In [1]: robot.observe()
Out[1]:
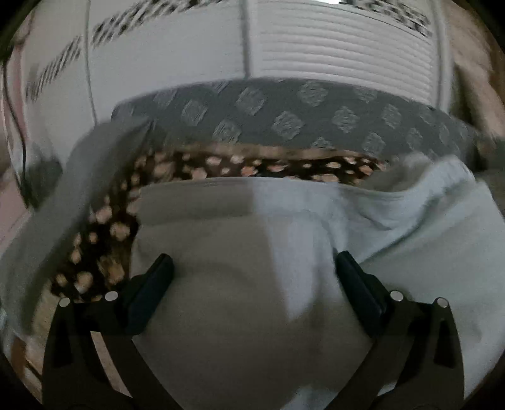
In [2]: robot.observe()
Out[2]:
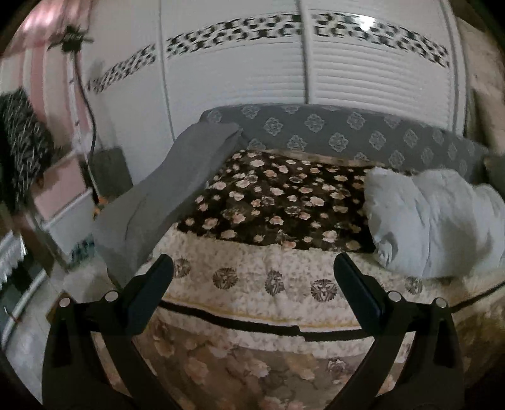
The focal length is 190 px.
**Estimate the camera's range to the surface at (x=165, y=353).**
21.1cm

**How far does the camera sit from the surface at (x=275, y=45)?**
83.6cm

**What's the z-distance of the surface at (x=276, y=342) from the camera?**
22.5cm

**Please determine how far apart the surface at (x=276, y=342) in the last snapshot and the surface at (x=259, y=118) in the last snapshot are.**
83.7cm

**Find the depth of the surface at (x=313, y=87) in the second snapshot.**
90.3cm

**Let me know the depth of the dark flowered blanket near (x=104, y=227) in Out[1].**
33.2cm

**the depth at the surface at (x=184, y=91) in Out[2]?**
112.7cm

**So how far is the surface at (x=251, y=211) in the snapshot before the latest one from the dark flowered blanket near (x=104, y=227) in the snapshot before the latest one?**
38.2cm

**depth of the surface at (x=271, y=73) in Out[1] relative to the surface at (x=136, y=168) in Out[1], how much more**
25.0cm

